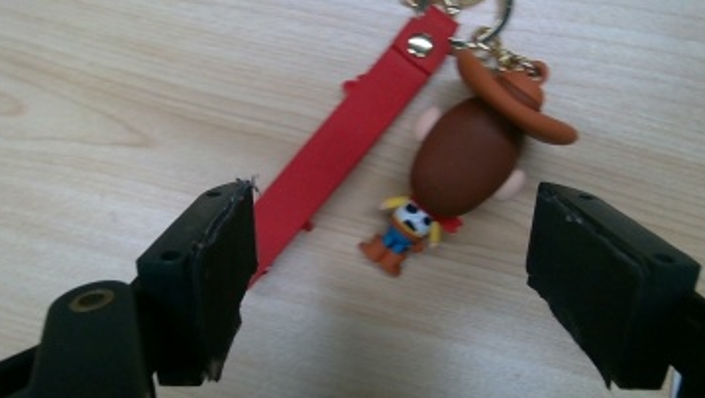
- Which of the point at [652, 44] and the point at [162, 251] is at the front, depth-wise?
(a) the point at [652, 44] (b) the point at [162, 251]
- b
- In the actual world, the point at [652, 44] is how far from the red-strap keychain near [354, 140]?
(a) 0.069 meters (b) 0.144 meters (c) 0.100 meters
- c
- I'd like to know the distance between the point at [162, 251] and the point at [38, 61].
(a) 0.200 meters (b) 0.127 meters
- b
